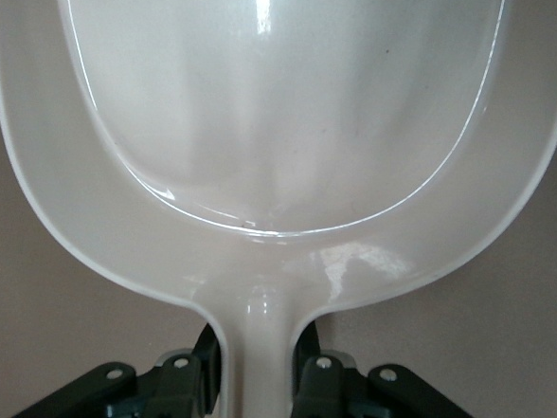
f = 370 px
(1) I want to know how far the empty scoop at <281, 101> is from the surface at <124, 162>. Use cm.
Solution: About 9.1 cm.
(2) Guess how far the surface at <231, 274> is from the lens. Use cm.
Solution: About 16.9 cm.
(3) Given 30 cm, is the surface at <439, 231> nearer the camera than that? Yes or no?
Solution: Yes.
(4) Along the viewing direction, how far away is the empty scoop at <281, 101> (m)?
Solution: About 0.192 m.
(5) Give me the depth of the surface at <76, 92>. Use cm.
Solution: About 19.2 cm.
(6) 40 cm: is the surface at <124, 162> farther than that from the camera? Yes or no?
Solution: No.
